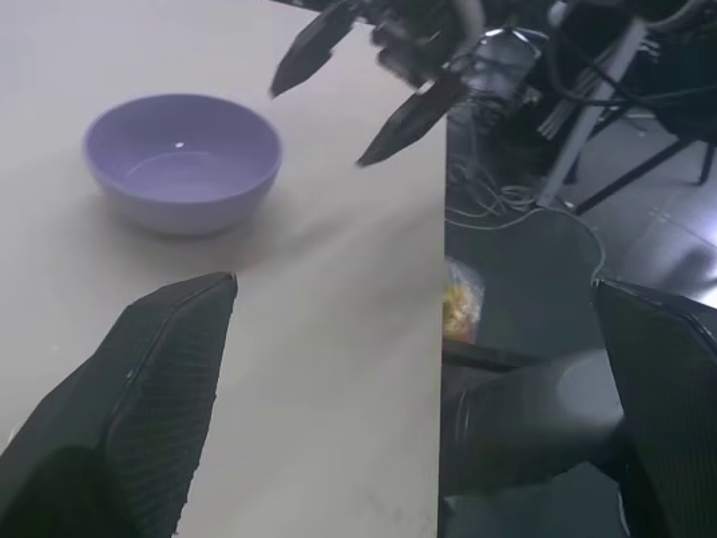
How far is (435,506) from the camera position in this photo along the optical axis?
11.64 inches

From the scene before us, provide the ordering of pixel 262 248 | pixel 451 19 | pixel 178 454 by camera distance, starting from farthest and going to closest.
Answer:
pixel 262 248 > pixel 451 19 > pixel 178 454

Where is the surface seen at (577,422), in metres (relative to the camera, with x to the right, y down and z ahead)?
(0.182, 0.128, 0.433)

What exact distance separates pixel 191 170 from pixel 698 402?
0.399m

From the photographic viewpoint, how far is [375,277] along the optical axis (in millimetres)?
400

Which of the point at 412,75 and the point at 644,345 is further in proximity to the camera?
the point at 412,75

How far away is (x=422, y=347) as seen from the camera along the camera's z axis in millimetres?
366

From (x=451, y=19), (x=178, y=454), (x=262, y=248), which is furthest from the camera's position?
(x=262, y=248)

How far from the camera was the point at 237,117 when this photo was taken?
1.384ft

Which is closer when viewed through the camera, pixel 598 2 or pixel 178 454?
pixel 178 454

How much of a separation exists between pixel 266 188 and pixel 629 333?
1.062 feet

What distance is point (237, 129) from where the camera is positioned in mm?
425

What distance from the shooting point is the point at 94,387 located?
0.063 metres

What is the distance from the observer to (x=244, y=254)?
1.285ft

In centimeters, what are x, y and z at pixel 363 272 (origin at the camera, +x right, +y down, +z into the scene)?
(0.4, 0.3, 40.2)

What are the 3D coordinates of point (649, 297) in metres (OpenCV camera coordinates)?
(0.048, 0.005, 0.085)

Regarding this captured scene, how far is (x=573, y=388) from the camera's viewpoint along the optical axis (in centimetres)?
44.4

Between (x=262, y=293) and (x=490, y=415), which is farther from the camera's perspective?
(x=490, y=415)

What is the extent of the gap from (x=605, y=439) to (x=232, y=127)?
1.285 ft

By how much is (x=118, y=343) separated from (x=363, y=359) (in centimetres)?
28.8

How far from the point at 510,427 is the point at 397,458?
19.4 centimetres

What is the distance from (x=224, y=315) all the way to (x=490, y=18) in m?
0.287

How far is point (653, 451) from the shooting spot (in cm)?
7.7
